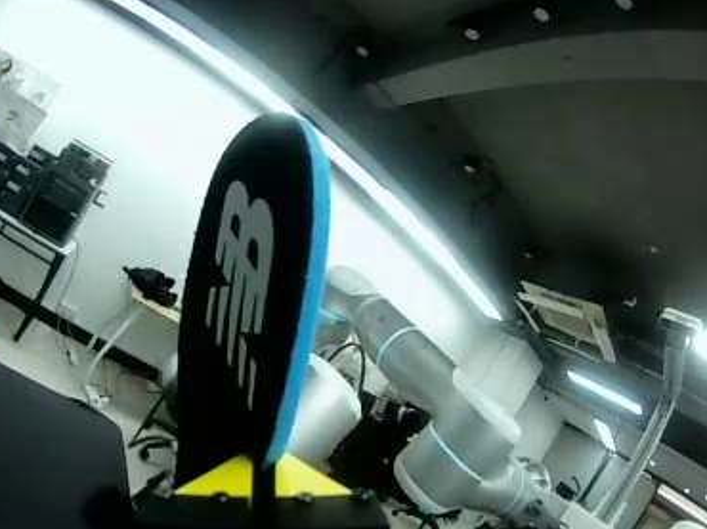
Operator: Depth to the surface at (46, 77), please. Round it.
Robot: 2.4 m
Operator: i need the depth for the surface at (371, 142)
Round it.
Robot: 3.6 m
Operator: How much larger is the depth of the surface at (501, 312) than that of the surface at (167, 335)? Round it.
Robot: 1.6 m
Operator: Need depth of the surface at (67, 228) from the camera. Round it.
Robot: 2.3 m
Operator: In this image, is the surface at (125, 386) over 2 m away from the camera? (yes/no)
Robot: yes
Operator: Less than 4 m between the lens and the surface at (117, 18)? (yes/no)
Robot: yes
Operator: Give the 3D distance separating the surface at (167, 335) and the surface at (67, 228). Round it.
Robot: 1.3 m
